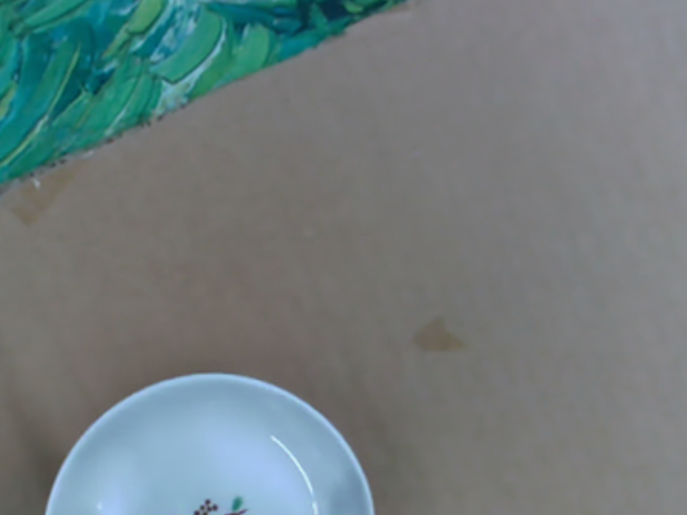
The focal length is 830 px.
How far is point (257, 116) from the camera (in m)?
0.285
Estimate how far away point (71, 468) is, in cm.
25.9
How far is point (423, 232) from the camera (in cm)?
29.1
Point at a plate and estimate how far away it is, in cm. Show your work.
Pixel: (212, 460)
Opposite edges: (61, 467), (360, 467)
Size in the image = 360 − 61 = 299 px
Actual size ≈ 9.5 cm
Depth = focal length × actual size / size in the image = 830 × 9.5 / 299 = 26.4 cm
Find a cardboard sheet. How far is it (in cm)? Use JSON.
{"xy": [520, 175], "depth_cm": 29.4}
